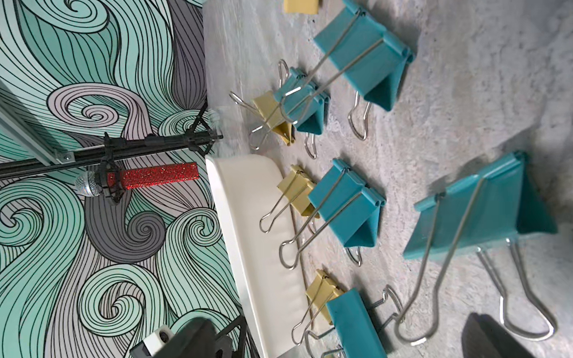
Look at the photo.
the point at <118, 102> z distance from camera: 30 in
the point at <445, 86> z distance from camera: 4 in
the point at <267, 305> z distance from camera: 11 in
the point at <23, 338> z distance from camera: 31 in
the point at <287, 152> z distance from camera: 10 in
the point at <422, 16> z distance from camera: 4 in
viewer distance to the point at <425, 267>: 5 in
distance from the point at <425, 267> to the point at <267, 305>: 7 in
